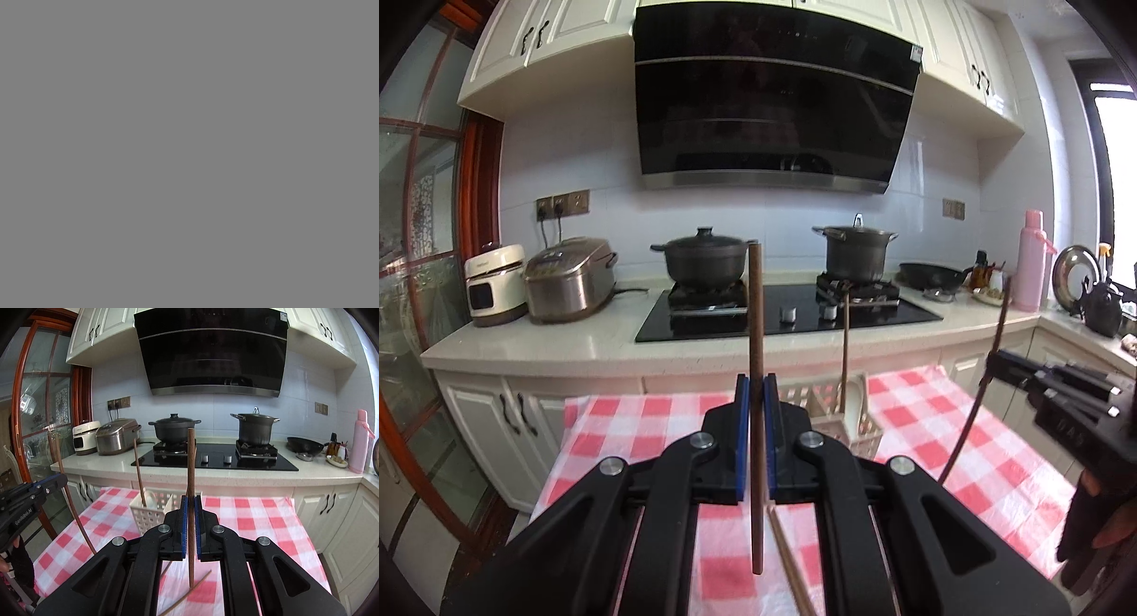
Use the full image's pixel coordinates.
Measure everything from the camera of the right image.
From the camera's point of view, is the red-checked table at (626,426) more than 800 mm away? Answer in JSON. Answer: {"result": false}
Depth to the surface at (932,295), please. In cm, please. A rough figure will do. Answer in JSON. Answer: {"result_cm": 91}
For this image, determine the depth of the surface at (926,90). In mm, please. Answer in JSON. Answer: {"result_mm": 749}
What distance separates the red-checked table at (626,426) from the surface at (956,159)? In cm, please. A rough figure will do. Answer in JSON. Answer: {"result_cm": 174}
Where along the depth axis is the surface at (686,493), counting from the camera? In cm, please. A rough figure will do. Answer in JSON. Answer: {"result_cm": 6}
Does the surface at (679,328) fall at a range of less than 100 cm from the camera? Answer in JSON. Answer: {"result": true}
